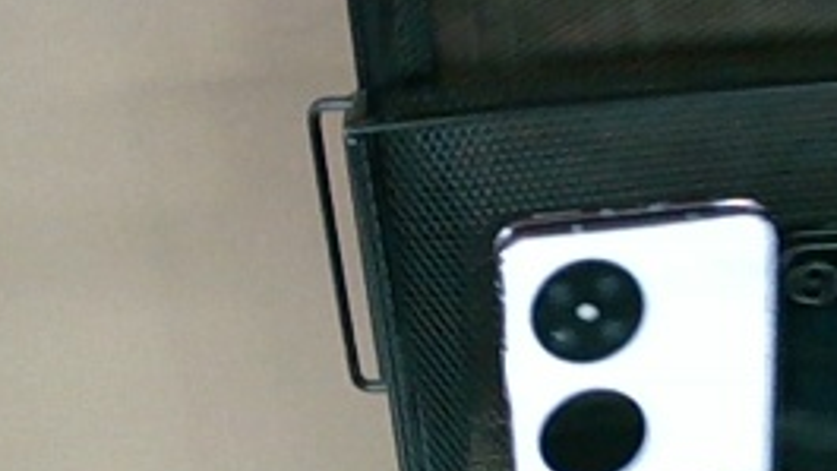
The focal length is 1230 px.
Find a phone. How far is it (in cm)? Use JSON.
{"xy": [639, 314], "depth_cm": 33.5}
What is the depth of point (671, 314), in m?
0.336
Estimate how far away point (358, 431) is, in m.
0.514
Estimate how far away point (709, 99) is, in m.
0.302
